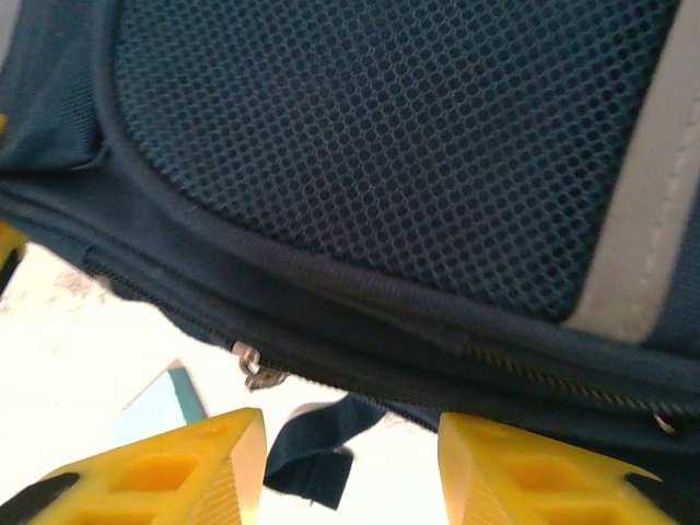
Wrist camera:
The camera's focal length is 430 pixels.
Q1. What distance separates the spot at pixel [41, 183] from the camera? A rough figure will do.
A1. approx. 4 inches

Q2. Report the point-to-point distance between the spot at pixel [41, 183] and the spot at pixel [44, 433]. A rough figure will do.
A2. approx. 13 inches

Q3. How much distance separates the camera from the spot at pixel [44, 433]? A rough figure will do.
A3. approx. 13 inches

